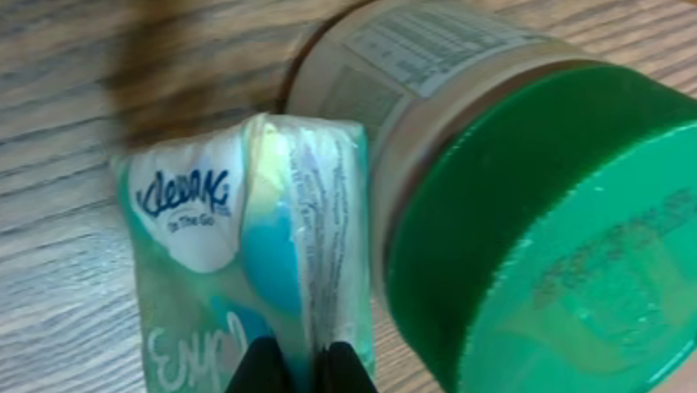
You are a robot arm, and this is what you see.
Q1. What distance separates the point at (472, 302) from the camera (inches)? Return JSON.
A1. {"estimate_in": 3}

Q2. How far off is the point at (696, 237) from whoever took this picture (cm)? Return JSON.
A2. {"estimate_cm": 10}

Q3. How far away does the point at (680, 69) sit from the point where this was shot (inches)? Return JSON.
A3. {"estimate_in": 8}

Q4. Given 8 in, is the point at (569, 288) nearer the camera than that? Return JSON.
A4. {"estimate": true}

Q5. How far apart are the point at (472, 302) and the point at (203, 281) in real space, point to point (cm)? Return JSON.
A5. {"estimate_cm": 4}

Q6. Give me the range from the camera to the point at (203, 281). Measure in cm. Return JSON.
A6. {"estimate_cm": 10}

